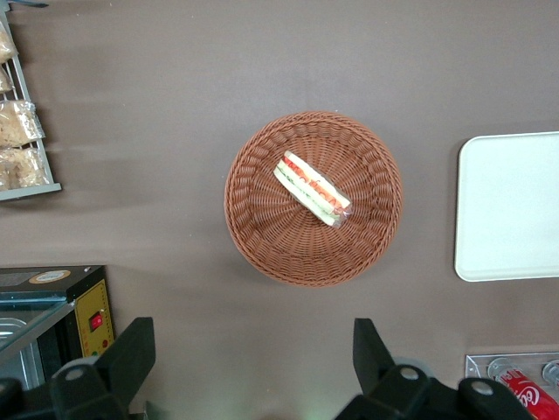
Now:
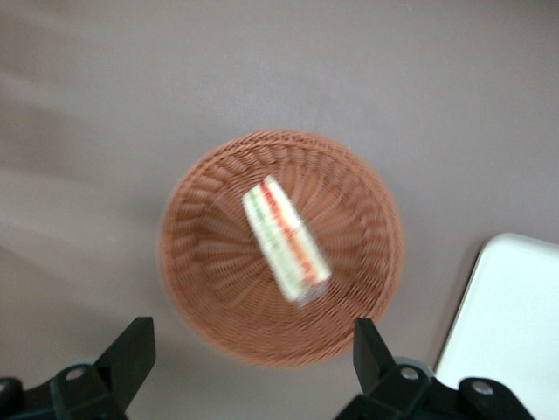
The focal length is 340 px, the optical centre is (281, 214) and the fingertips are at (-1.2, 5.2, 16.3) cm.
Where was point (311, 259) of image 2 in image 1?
[335, 195]
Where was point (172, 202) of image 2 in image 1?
[228, 191]
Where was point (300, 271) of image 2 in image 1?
[330, 205]
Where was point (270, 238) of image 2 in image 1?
[303, 191]
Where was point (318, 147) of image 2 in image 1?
[314, 119]
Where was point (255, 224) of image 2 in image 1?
[289, 186]
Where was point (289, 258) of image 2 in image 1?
[320, 199]
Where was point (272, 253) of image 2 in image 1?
[308, 200]
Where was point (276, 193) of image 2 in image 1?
[296, 161]
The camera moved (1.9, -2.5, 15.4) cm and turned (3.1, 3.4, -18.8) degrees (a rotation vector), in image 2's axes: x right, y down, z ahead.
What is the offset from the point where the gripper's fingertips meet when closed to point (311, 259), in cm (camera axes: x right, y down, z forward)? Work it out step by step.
Match in image 1: (335, 195)
Lens distortion: small
Without the rotation = (335, 195) rotated by (-3.1, -3.4, 18.8) degrees = (315, 228)
Parallax in y = 228 - 259 = -31 px
Pixels from centre = 228 - 214 = 14 px
Depth = (focal length * move down - pixels from centre * move ahead) / parallax = (340 * (-2.5) - 14 * 15.4) / (-31) = (-850 - 215.6) / (-31) = -1065.6 / (-31) = 34.4 cm
Right of the camera = (x - centre x) * depth / focal length = (311 - 281) * 34.4 / 340 = 3.0 cm
Down from the camera = (y - centre y) * depth / focal length = (259 - 214) * 34.4 / 340 = 4.6 cm
From the fingertips = (right, down, depth) - fingertips = (3.0, 4.6, 34.4) - (-1.2, 5.2, 16.3) = (4.2, -0.6, 18.1) cm
Would closing now pinch that exact spot? no
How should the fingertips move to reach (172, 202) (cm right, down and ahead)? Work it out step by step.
Match in image 1: (228, 191)
Lens distortion: small
Without the rotation = (228, 191) rotated by (-3.1, -3.4, 18.8) degrees = (215, 190)
Parallax in x = 215 - 172 = 43 px
Pixels from centre = 215 - 281 = -66 px
Depth = (focal length * move right - pixels from centre * move ahead) / parallax = (340 * 1.9 - (-66) * 15.4) / 43 = (646 - (-1016.4)) / 43 = 1662.4 / 43 = 38.7 cm
Right of the camera = (x - centre x) * depth / focal length = (172 - 281) * 38.7 / 340 = -12.4 cm
Down from the camera = (y - centre y) * depth / focal length = (202 - 214) * 38.7 / 340 = -1.4 cm
From the fingertips = (right, down, depth) - fingertips = (-12.4, -1.4, 38.7) - (-1.2, 5.2, 16.3) = (-11.2, -6.6, 22.4) cm
Would closing now pinch that exact spot? no
